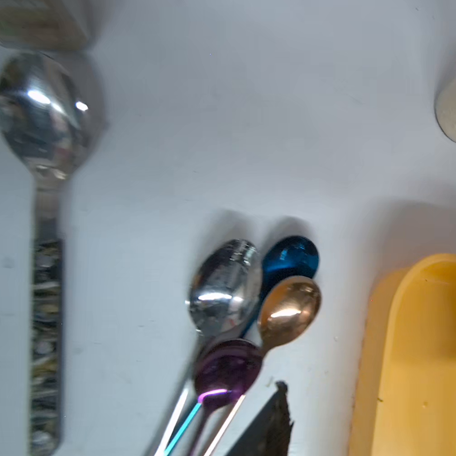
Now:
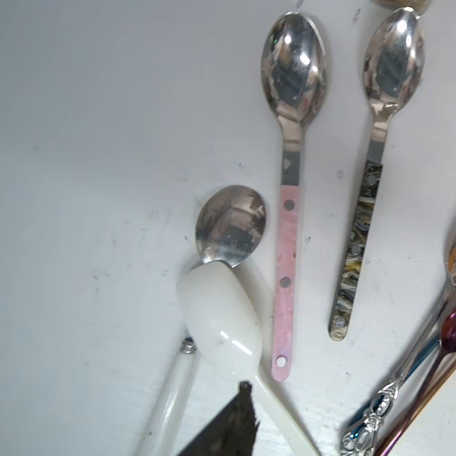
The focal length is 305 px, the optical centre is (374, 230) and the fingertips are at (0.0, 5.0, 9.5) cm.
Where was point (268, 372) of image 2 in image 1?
out of view
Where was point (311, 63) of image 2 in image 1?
out of view
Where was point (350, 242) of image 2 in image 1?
[34, 341]
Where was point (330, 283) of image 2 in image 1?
[24, 395]
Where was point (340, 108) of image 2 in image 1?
out of view
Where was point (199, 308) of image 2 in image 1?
out of view
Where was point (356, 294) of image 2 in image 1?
[64, 395]
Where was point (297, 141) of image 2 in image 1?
out of view
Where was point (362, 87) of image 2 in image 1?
[12, 151]
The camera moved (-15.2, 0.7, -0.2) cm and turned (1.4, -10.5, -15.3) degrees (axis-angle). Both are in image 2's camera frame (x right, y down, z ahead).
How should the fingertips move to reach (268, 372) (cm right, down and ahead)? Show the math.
Match in image 1: out of view, so can't triangulate
Estimated depth ≈ 19.7 cm
Right of the camera ≈ -6.9 cm
Down from the camera ≈ 8.7 cm
From the fingertips = (right, down, depth) - fingertips = (-6.9, 8.7, 19.7) - (0.0, 5.0, 9.5) = (-6.9, 3.7, 10.2) cm
Between the fingers? no
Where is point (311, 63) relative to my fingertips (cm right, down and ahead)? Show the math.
Match in image 1: out of view, so can't triangulate
Estimated depth ≈ 18.6 cm
Right of the camera ≈ -3.9 cm
Down from the camera ≈ -9.5 cm
From the fingertips = (right, down, depth) - fingertips = (-3.9, -9.5, 18.6) - (0.0, 5.0, 9.5) = (-3.9, -14.5, 9.1) cm
Between the fingers? no
